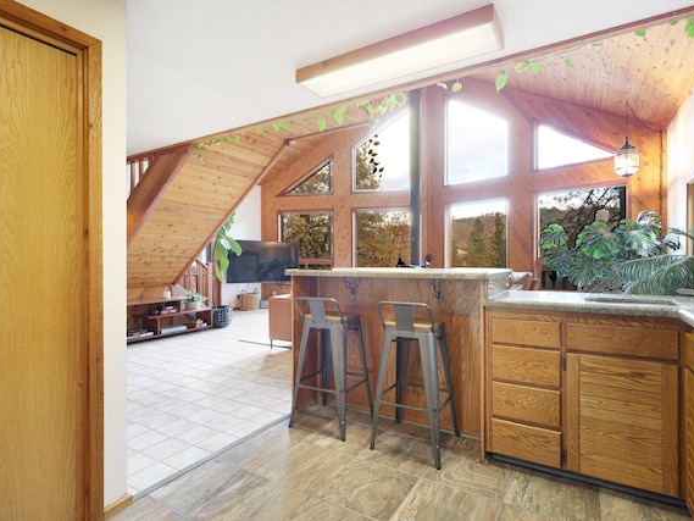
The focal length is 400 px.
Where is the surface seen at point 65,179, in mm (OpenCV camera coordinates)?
(-1145, -328, 1654)

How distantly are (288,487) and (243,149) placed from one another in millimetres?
3904

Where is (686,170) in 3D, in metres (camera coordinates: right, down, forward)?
(3.45, -0.92, 3.94)

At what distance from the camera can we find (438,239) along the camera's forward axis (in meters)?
7.35

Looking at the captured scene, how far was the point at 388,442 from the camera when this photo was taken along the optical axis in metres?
2.52

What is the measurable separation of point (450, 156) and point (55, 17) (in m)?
6.71

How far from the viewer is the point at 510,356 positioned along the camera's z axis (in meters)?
2.16

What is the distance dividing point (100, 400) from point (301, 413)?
1.58 meters

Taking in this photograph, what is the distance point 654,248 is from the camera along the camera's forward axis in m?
3.76

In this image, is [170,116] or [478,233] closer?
[170,116]

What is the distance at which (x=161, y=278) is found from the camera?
6147mm

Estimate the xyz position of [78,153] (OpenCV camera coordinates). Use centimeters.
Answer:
(-111, -45, 169)

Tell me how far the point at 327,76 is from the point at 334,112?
0.66 meters

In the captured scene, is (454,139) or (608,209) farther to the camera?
(454,139)

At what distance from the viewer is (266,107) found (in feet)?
9.50

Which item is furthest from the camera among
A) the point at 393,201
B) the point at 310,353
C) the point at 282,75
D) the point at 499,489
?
the point at 393,201

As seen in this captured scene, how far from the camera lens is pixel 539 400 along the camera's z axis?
2072mm

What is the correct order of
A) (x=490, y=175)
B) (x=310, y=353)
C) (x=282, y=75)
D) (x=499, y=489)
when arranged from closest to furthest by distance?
(x=499, y=489), (x=282, y=75), (x=310, y=353), (x=490, y=175)

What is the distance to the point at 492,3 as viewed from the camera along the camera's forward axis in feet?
5.44

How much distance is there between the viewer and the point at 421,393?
9.01 ft

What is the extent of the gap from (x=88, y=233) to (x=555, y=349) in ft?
7.43

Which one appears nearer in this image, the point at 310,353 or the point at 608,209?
the point at 310,353

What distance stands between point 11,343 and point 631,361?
2.62 m
